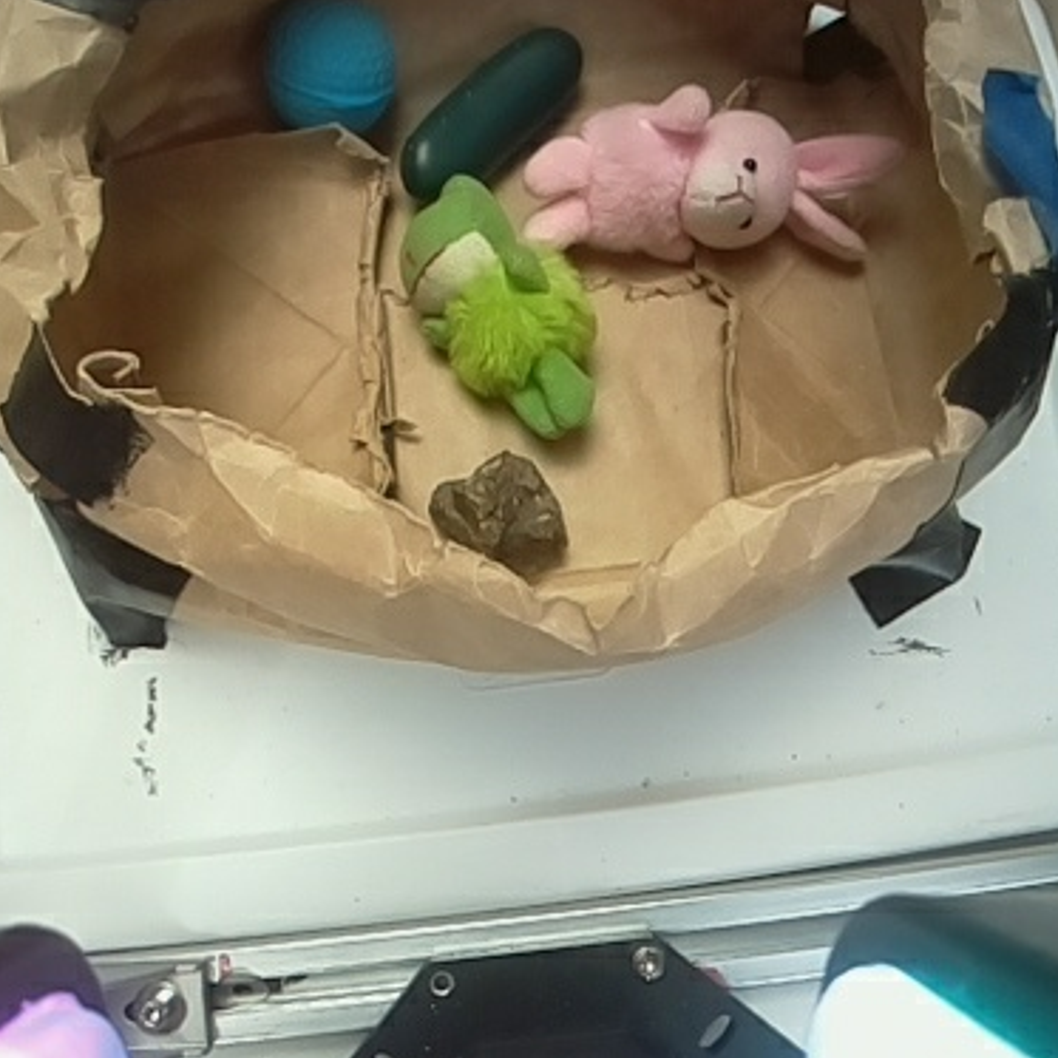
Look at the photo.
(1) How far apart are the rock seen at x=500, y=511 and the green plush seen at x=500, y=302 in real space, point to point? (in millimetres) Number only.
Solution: 58
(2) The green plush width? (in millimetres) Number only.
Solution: 43
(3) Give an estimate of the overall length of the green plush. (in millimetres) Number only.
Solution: 71
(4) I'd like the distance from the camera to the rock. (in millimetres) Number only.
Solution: 264
